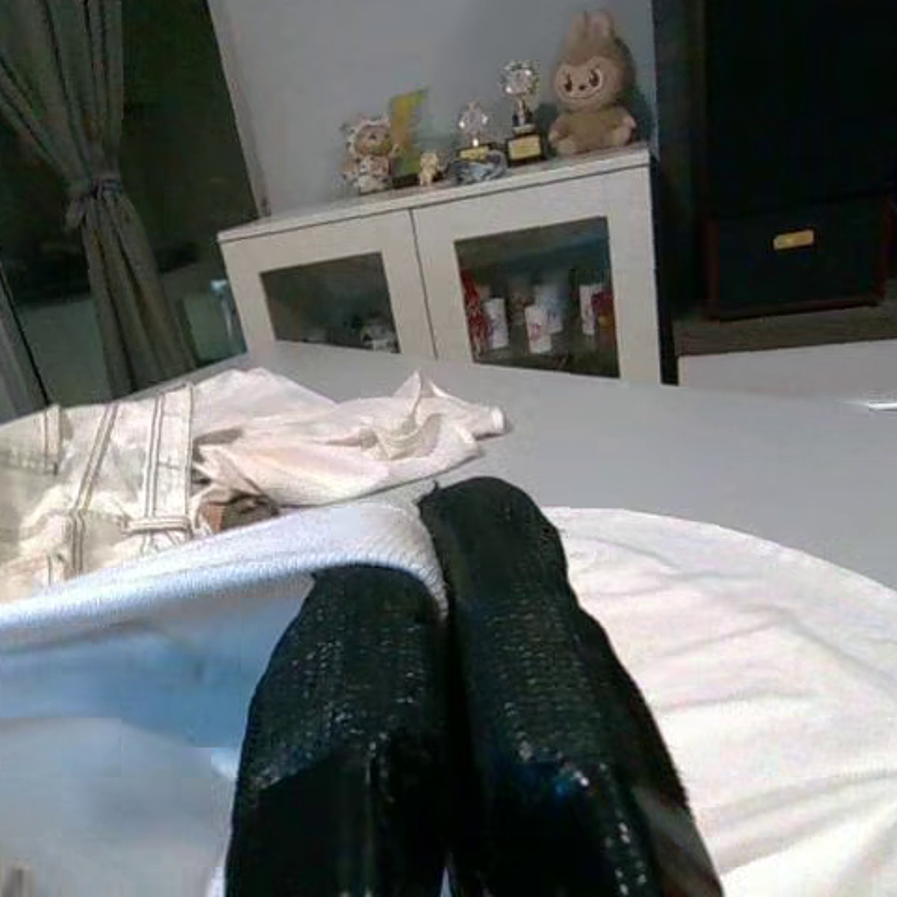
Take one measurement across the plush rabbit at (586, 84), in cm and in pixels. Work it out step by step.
Real size ≈ 13.8 cm
Edges: (554, 84), (628, 84)
Size in the image = 628 - 554 = 74 px
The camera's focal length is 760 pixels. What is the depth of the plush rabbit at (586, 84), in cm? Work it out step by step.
Distance = focal length · real size / size in the image = 760 · 13.8 / 74 = 141.7 cm
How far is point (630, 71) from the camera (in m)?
1.420
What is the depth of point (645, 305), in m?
1.224
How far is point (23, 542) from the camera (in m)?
0.574
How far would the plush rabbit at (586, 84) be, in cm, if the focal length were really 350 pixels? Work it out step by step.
Distance = focal length · real size / size in the image = 350 · 13.8 / 74 = 65.3 cm
